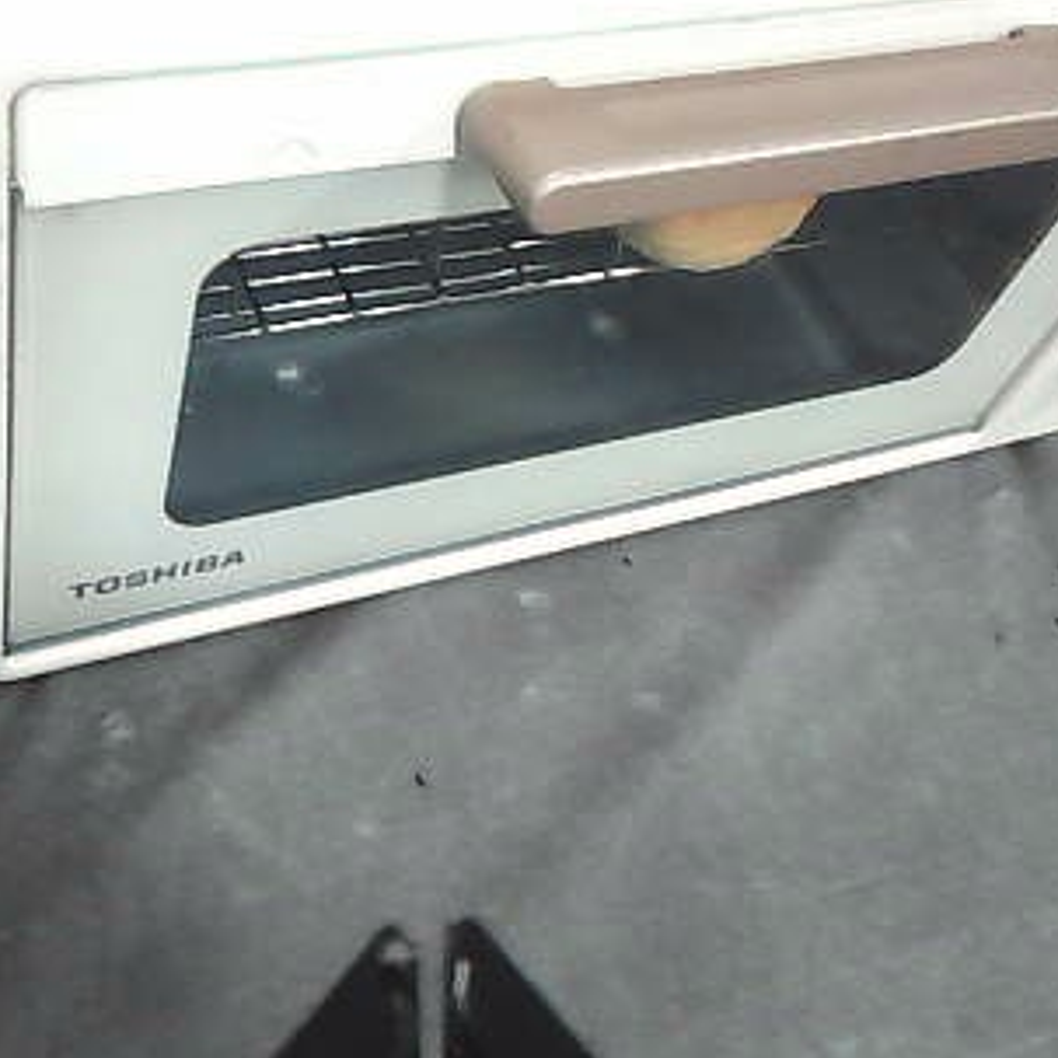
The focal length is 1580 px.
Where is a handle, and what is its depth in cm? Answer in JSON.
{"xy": [591, 155], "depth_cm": 25.9}
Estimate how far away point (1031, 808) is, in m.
0.449
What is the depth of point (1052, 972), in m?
0.420
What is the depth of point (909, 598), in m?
0.483
